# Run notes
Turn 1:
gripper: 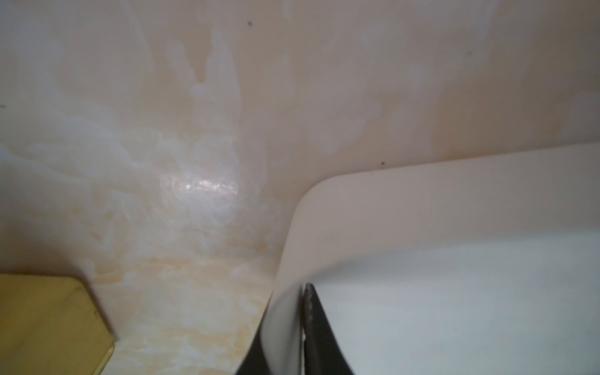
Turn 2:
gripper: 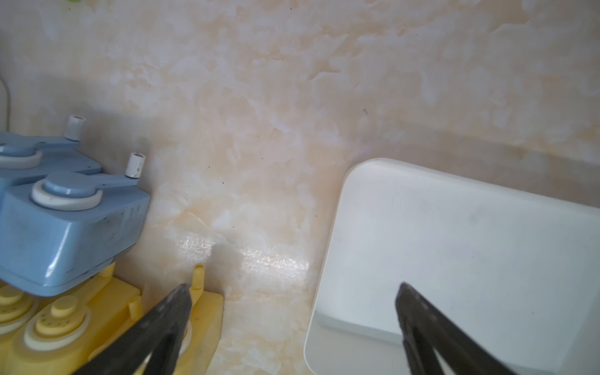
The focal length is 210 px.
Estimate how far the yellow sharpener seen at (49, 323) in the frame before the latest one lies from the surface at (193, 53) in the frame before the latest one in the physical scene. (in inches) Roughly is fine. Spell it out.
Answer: Five inches
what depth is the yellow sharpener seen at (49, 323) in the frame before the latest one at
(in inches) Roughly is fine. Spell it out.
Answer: Three inches
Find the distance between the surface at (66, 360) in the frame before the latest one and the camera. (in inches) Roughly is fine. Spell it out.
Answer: Four inches
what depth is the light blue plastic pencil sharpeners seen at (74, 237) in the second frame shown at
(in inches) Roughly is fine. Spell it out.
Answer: Six inches
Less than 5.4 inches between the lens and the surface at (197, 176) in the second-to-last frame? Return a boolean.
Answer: True
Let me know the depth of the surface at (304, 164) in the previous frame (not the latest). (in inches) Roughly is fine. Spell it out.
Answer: Three inches
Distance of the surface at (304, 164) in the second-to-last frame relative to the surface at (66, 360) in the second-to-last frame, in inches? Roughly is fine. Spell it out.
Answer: Five inches
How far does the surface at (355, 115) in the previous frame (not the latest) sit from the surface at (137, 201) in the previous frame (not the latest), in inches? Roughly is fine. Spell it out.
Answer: Three inches
